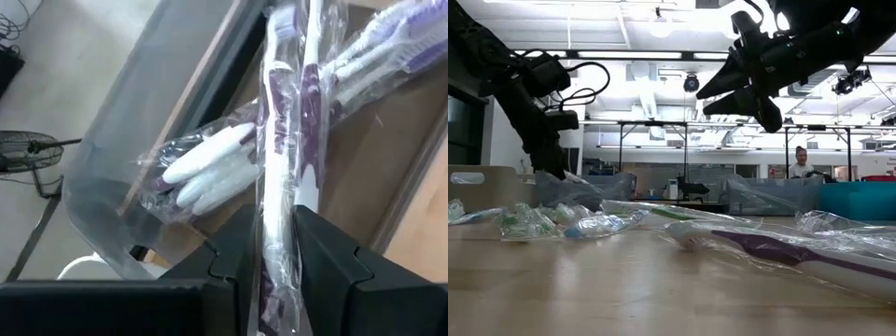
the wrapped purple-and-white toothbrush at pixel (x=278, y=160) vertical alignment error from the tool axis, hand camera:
0.02 m up
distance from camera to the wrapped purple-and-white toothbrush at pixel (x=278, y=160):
0.11 m
